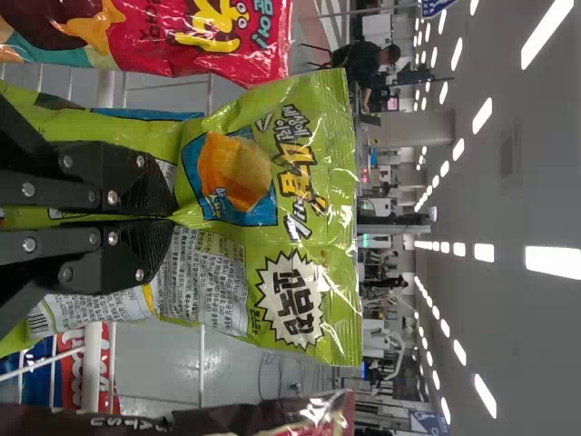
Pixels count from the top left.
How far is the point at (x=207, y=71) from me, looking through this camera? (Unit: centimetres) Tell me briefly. The estimated depth of the point at (x=207, y=71) from the camera is 23.0 cm.
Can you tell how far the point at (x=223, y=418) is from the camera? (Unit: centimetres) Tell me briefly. Looking through the camera, the point at (x=223, y=418) is about 21.7 cm away.
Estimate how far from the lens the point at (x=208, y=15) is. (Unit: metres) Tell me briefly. From where the picture was taken, the point at (x=208, y=15) is about 0.206 m away.
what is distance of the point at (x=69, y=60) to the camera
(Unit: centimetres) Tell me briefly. In camera coordinates, the point at (x=69, y=60) has a depth of 19.1 cm.
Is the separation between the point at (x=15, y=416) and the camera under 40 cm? Yes.
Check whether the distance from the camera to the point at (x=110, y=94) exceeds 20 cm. Yes.
